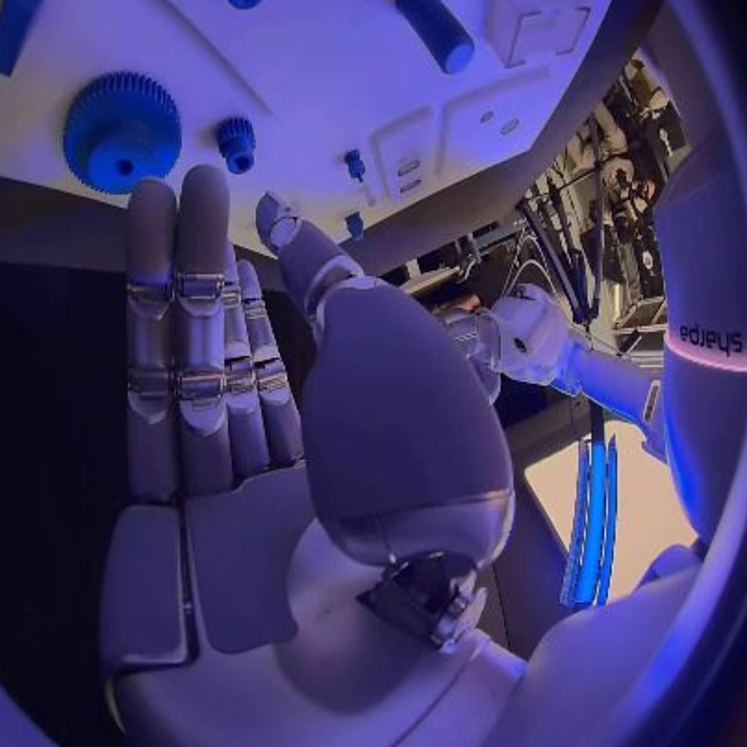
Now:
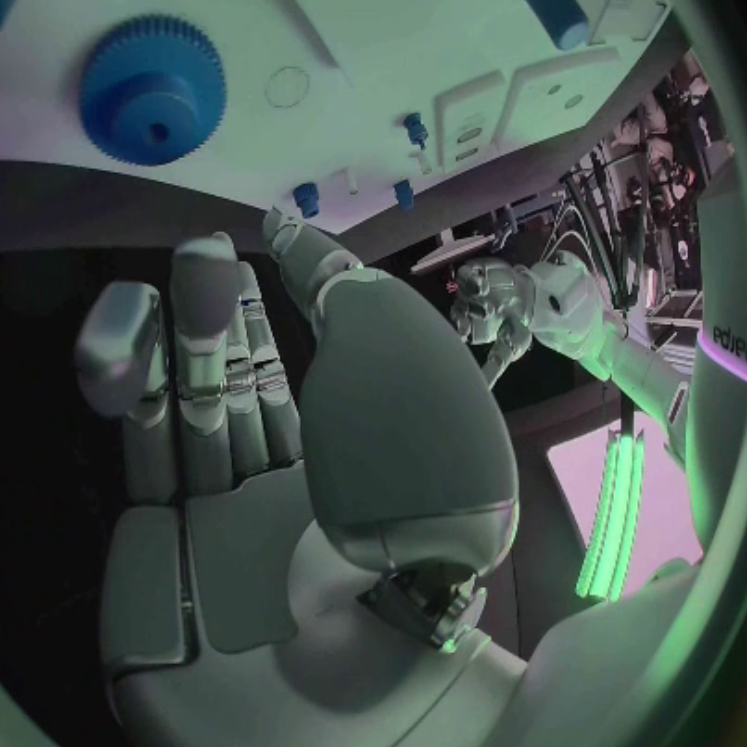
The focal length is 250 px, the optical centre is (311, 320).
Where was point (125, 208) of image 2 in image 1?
[97, 232]
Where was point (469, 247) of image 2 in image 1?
[436, 279]
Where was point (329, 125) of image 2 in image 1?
[274, 163]
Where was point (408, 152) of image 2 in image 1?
[354, 187]
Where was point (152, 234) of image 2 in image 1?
[121, 259]
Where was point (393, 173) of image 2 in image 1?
[342, 206]
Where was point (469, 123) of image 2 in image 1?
[407, 156]
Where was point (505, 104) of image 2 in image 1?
[440, 136]
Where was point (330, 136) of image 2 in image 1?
[276, 173]
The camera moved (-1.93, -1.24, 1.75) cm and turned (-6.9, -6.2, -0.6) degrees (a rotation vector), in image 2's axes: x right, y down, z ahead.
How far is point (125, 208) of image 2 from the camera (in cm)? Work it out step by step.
Match in image 1: (97, 232)
Lens distortion: too large to triangulate
Depth by eye ≈ 13.6 cm
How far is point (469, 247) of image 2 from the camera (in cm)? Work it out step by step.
Match in image 1: (436, 279)
Lens distortion: too large to triangulate
Depth by eye ≈ 139.7 cm
